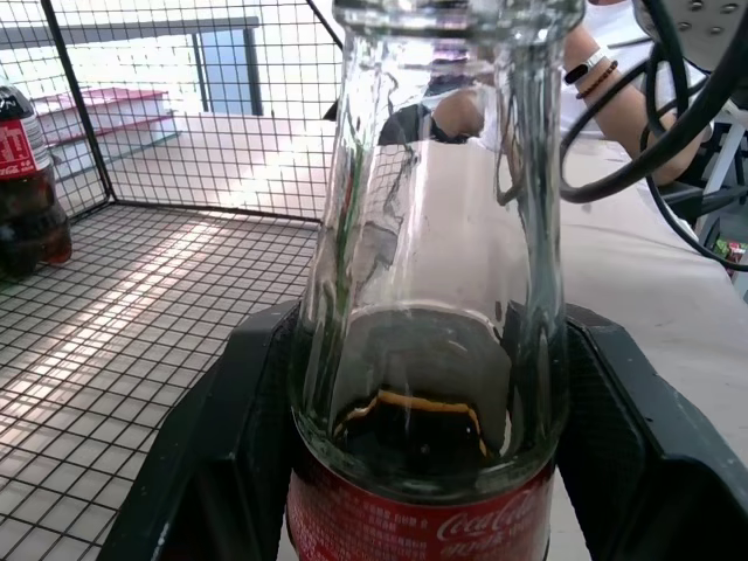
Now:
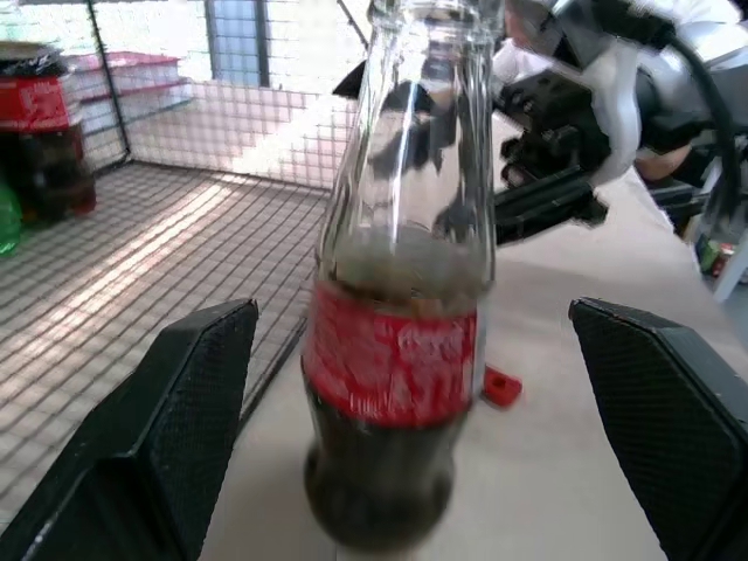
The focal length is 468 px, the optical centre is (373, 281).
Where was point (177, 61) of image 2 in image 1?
[162, 94]
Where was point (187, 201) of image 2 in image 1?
[172, 242]
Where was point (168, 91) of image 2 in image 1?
[153, 126]
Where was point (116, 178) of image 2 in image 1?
[96, 222]
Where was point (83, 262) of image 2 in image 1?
[56, 319]
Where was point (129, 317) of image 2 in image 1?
[104, 382]
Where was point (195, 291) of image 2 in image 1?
[180, 346]
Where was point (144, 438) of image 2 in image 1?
on the gripper
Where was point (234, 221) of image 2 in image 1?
[223, 261]
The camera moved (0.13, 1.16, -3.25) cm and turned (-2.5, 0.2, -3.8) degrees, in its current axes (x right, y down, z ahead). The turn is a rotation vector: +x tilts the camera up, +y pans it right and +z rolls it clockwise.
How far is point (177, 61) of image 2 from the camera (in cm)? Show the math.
Same point in image 1: (162, 94)
Lens distortion: small
Corrected for the turn = (162, 94) rotated by (2.5, -0.2, 3.8) degrees = (170, 56)
Parallax in x = 170 - 177 = -7 px, too small to triangulate
Depth by eye ≈ 62.1 cm
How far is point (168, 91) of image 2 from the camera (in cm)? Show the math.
Same point in image 1: (153, 126)
Lens distortion: small
Corrected for the turn = (153, 126) rotated by (2.5, -0.2, 3.8) degrees = (159, 88)
Parallax in x = 159 - 168 = -9 px, too small to triangulate
Depth by eye ≈ 62.1 cm
